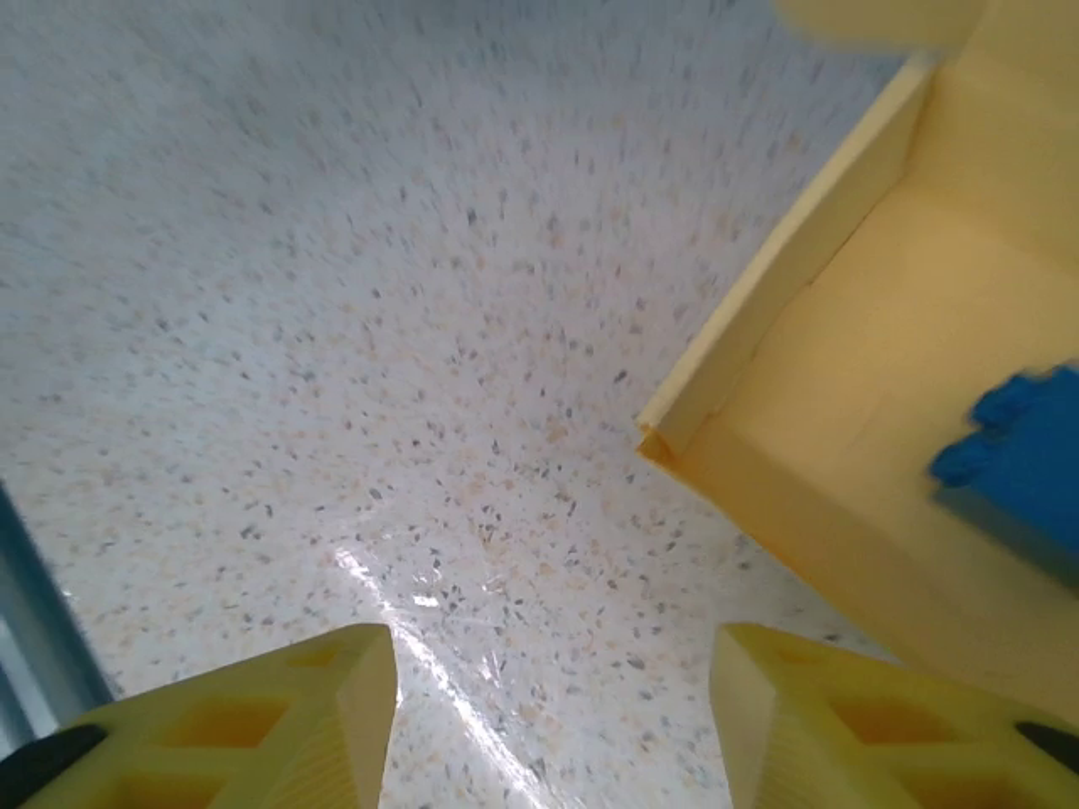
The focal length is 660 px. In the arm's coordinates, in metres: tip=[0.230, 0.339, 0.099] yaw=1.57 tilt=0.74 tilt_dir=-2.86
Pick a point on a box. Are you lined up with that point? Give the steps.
Box: at (843, 388)
Where the gripper would land if it went straight down: (634, 618)
Error right in the image ≈ 0.057 m
Error up in the image ≈ 0.057 m
Image right, in the arm's axes = (cos(yaw), sin(yaw)) = (cos(1.57), sin(1.57)) = (0.001, 1.000)
Image up, in the arm's axes = (-sin(yaw), cos(yaw)) = (-1.000, 0.001)
Move = error right × image right + error up × image up = 0.057 × (0.001, 1.000) + 0.057 × (-1.000, 0.001) = (-0.057, 0.057) m
Goal = tip + move = (0.230, 0.339) + (-0.057, 0.057) = (0.173, 0.396) m
Distance to move = √((-0.057)² + 0.057²) = 0.081 m
Lined up (within 0.02 m)? 0.081 ≥ 0.02, so no
